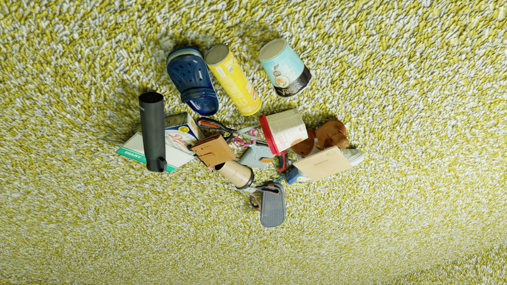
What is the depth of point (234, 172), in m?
1.285
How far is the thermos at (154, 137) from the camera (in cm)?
106.5
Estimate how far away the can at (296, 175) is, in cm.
138.2
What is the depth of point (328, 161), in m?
1.230
